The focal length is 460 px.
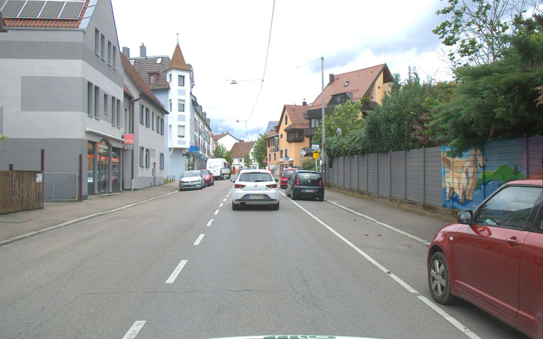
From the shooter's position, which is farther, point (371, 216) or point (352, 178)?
point (352, 178)

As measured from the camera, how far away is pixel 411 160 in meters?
17.0

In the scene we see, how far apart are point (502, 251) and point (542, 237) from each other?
56cm

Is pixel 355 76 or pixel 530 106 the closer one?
pixel 530 106

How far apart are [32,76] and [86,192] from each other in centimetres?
600

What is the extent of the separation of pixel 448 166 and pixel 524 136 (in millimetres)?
2532

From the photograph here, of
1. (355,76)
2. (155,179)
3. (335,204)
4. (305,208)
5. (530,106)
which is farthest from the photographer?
(355,76)

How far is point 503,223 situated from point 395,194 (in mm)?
14183

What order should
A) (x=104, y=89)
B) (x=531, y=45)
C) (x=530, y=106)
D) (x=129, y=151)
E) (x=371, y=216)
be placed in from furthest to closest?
(x=129, y=151)
(x=104, y=89)
(x=371, y=216)
(x=531, y=45)
(x=530, y=106)

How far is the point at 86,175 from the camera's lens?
22.8m

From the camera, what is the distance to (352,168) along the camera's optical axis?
26.1 meters

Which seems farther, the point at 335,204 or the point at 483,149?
the point at 335,204

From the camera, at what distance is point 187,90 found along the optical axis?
189 ft

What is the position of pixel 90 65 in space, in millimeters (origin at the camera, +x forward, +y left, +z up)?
(23493, 9549, 4995)

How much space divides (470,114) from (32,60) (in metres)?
21.2

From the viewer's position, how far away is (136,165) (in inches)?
1323

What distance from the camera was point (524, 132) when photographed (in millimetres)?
11737

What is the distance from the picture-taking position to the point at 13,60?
2228 cm

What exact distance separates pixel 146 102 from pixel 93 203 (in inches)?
657

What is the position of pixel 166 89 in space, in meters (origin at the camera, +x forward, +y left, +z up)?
(57.42, 13.72, 9.29)

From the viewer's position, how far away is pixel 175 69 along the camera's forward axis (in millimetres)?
56498

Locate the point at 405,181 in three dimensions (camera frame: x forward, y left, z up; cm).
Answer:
(1730, -492, -53)

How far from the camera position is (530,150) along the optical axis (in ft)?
32.4
